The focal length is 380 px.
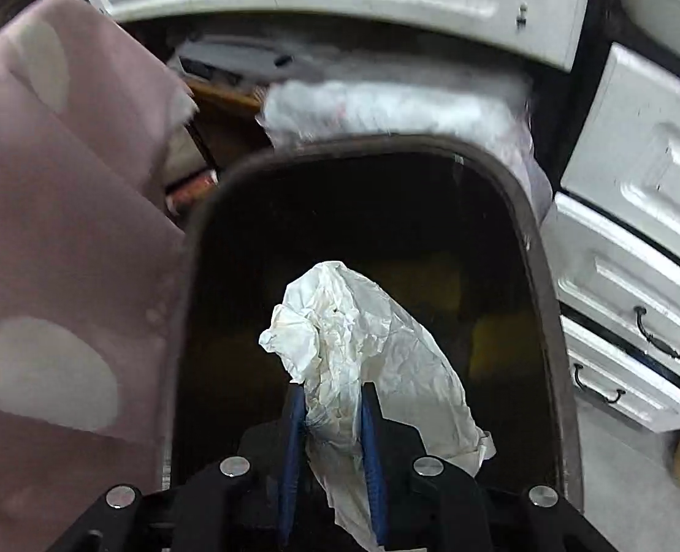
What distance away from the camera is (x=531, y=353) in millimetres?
178

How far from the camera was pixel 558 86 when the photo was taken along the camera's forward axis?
0.26m

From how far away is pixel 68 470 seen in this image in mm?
126

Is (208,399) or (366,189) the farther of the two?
(366,189)

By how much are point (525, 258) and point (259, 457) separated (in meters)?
0.17

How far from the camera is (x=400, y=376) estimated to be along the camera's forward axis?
129 millimetres

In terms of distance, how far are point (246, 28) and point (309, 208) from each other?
1.605ft

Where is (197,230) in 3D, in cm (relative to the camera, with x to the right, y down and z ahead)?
(-8.9, -3.0, 22.4)

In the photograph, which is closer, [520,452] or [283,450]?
[283,450]

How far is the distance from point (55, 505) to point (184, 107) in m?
0.31

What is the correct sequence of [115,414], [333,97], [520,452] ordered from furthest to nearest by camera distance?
1. [333,97]
2. [520,452]
3. [115,414]

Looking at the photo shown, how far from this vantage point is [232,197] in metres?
0.24

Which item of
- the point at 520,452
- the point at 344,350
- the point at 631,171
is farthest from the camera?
the point at 631,171

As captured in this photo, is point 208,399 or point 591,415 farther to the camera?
point 591,415

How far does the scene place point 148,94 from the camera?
0.26 m

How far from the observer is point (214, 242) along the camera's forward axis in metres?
0.24

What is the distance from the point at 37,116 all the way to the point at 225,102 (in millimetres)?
508

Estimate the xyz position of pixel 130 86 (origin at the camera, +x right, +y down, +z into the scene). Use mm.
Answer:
(-163, -154, 237)

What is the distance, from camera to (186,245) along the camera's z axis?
8.64 inches

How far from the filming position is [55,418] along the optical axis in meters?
0.12

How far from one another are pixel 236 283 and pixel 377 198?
12.2cm

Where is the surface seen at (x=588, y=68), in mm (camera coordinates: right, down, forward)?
(202, -174, 223)
